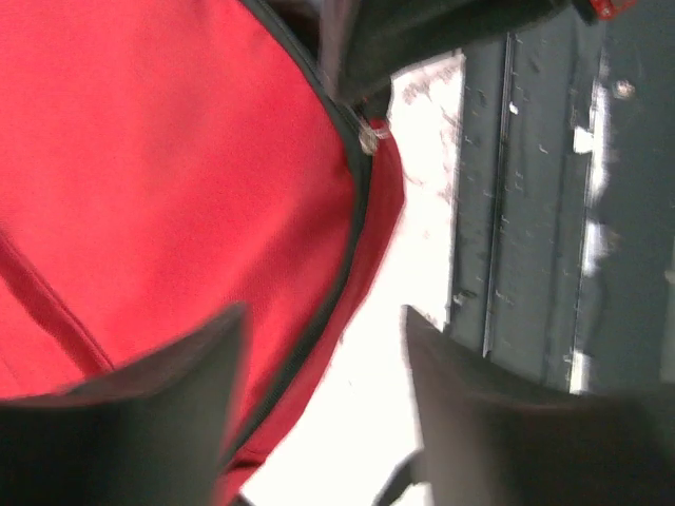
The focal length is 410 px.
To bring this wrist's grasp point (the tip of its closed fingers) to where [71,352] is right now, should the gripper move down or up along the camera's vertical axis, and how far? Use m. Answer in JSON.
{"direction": "down", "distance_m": 0.030}

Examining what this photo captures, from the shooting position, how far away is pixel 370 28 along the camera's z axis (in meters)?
0.121

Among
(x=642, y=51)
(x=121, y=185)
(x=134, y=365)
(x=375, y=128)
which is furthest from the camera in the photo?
(x=642, y=51)

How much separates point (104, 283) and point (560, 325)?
304 millimetres

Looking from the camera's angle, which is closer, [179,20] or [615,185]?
[179,20]

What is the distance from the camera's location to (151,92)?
20.4 cm

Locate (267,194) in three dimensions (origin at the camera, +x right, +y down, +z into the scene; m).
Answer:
(-0.035, -0.030, 0.197)

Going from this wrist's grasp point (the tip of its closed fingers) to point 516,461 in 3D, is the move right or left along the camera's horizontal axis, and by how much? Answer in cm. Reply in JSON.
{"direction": "right", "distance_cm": 3.0}

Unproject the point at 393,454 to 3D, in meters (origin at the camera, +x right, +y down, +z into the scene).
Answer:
(0.043, 0.157, 0.328)

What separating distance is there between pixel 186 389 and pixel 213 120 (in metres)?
0.151

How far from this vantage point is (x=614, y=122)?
0.293 m

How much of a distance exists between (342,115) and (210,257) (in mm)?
93

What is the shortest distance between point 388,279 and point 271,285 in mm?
135

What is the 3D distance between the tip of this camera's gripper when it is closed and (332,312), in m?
0.057

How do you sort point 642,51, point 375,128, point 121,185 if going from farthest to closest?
point 642,51 > point 121,185 > point 375,128

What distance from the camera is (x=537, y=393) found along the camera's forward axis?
71mm

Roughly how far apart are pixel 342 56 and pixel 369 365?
24.5cm

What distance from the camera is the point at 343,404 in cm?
32.8

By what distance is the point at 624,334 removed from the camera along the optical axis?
0.303 m

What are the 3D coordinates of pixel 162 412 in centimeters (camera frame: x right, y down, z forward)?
(-3.2, 2.8, 7.4)

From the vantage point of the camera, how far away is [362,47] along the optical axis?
12.8cm

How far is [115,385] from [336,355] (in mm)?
261

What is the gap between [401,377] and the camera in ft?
1.059

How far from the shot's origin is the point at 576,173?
299 mm

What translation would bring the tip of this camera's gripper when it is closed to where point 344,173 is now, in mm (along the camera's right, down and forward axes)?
(8, -58, 43)

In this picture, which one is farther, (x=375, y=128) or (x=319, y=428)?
(x=319, y=428)

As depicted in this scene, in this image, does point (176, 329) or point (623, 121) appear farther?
point (623, 121)
